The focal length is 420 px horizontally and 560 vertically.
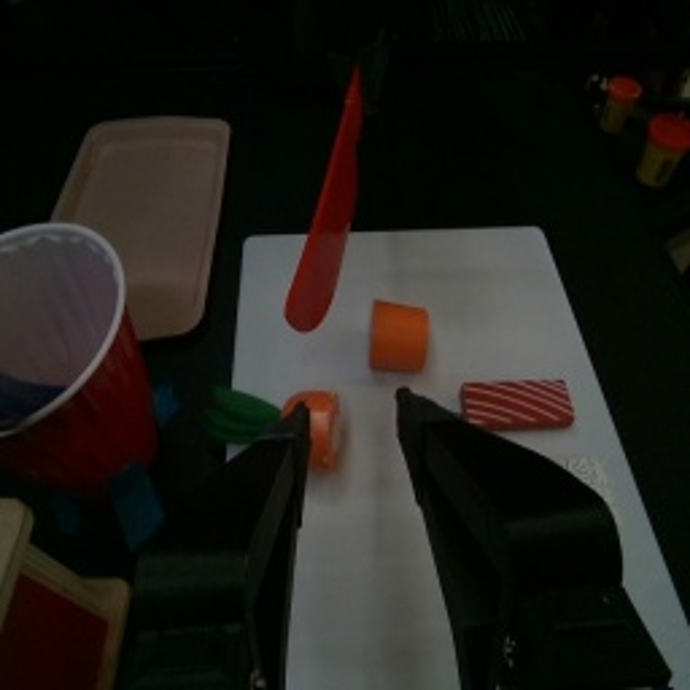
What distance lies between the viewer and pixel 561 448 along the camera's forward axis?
296mm

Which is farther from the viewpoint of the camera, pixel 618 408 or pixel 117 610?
pixel 618 408

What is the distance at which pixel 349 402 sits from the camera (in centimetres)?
31.3

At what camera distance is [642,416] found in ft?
1.029

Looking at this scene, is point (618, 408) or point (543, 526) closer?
point (543, 526)

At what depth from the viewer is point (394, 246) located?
38.4cm

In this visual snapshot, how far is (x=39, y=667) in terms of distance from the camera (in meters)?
0.178

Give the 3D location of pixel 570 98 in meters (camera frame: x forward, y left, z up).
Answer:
(0.498, -0.266, 0.223)

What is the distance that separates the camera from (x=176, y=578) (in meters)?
0.069

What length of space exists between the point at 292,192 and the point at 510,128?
253 mm

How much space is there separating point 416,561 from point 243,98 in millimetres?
423

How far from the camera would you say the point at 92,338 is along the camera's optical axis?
0.269 m

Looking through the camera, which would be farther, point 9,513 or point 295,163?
point 295,163

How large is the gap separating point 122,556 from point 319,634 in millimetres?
128

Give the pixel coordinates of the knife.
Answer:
(330, 190)

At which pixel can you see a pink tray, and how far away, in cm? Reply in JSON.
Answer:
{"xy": [152, 206], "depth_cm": 40.6}

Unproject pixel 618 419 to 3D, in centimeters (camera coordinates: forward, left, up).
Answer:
(31.2, -20.3, -4.0)

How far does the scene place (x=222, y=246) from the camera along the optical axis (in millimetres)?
386

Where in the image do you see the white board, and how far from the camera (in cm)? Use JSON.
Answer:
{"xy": [499, 297], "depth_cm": 35.9}

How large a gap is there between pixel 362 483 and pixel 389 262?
15.7 cm
